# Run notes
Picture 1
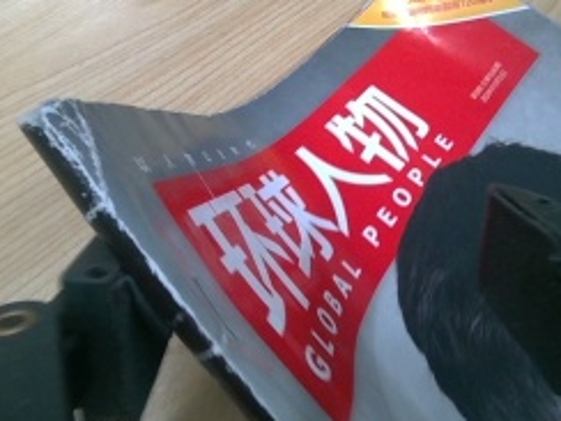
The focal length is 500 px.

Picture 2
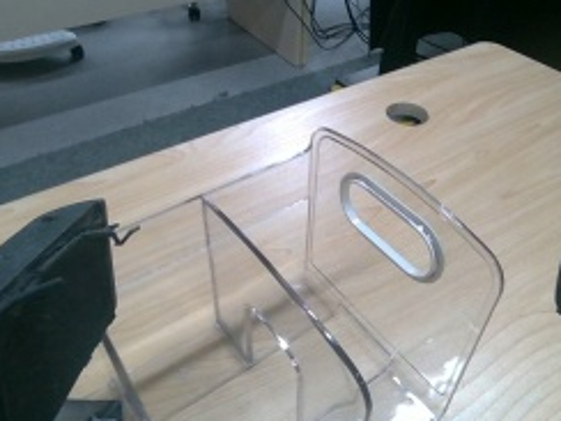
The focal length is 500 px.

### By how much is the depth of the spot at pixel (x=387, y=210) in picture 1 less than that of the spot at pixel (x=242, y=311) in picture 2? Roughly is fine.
178mm

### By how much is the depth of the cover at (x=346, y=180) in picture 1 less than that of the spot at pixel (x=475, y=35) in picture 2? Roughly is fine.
1513mm

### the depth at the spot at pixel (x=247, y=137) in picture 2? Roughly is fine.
539mm

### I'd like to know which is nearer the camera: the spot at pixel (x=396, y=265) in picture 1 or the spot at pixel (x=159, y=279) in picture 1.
The spot at pixel (x=159, y=279) in picture 1

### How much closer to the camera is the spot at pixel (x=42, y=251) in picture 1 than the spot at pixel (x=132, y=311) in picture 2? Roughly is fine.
232mm

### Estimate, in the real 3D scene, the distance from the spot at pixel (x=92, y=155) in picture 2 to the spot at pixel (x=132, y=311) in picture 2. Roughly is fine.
1210mm

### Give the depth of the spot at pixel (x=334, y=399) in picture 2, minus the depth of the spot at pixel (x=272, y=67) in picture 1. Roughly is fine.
51mm

